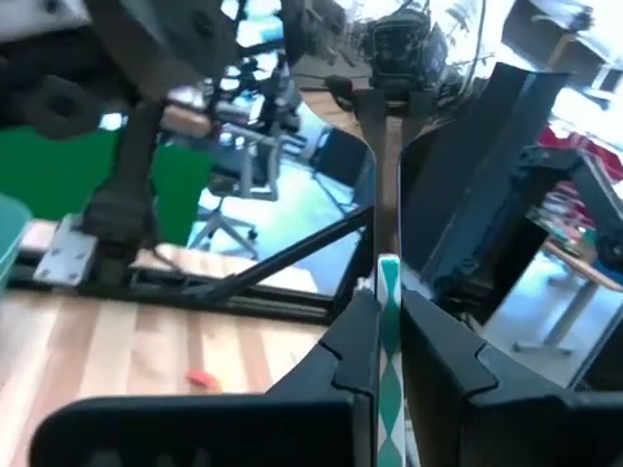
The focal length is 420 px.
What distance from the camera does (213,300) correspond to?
2.154 feet

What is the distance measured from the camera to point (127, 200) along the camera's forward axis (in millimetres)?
551

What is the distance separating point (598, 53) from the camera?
411.0 centimetres

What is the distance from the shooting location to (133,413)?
0.036 m

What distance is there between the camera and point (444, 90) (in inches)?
4.45

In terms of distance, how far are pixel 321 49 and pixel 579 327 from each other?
3.574m

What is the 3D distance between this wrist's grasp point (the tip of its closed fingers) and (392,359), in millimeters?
17

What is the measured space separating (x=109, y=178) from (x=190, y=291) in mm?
200

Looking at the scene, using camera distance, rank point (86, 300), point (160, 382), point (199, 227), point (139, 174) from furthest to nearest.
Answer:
point (199, 227) → point (86, 300) → point (139, 174) → point (160, 382)

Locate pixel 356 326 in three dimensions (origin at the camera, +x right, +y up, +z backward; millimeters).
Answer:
(9, -18, -82)

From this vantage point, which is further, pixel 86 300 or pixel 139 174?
pixel 86 300

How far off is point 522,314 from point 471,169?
48.35 inches

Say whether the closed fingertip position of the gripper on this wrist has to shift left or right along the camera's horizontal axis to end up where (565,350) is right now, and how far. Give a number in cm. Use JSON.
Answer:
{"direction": "right", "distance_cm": 188.6}

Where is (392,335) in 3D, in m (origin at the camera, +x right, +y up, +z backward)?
(0.018, -0.023, -0.092)

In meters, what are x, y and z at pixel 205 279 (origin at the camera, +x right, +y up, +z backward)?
(-0.167, -0.074, -0.688)

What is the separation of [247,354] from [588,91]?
16.484 ft

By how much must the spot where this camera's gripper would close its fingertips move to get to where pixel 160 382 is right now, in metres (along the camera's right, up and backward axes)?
(-0.196, -0.154, -0.397)

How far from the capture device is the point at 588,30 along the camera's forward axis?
13.497ft

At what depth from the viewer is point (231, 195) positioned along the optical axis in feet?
7.710

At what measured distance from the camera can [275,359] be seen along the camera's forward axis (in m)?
0.609

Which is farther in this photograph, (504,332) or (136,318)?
(504,332)

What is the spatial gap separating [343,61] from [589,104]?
523.5 cm

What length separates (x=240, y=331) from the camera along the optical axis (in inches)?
25.25

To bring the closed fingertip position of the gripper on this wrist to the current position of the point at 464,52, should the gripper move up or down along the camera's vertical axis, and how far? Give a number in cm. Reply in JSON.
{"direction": "up", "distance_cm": 7.0}

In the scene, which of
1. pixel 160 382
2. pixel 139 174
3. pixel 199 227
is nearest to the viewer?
pixel 160 382

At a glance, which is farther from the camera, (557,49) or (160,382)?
(557,49)

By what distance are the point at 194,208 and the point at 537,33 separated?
434.1 centimetres
